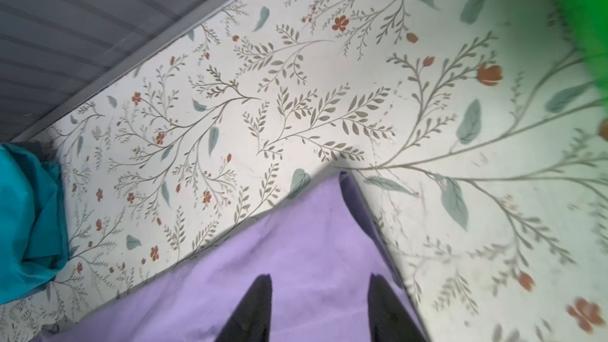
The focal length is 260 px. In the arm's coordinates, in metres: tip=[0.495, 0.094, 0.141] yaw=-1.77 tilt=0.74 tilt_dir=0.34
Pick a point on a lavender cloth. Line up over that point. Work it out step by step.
Lavender cloth: at (149, 334)
Going straight down, the gripper lands at: (385, 231)
Offset right in the picture ≈ -0.284 m
Offset up in the picture ≈ -0.130 m
Picture right, in the arm's axes = (cos(yaw), sin(yaw)) = (cos(-1.77), sin(-1.77)) = (-0.198, -0.980)
Picture up, in the arm's axes = (-sin(yaw), cos(yaw)) = (0.980, -0.198)
Move = offset right × picture right + offset up × picture up = -0.284 × (-0.198, -0.980) + (-0.130) × (0.980, -0.198) = (-0.071, 0.304) m
Goal = tip + move = (0.495, 0.094) + (-0.071, 0.304) = (0.424, 0.398) m
Length of the move = √((-0.071)² + 0.304²) = 0.312 m
Lined up already (within 0.02 m)? 0.312 ≥ 0.02, so no
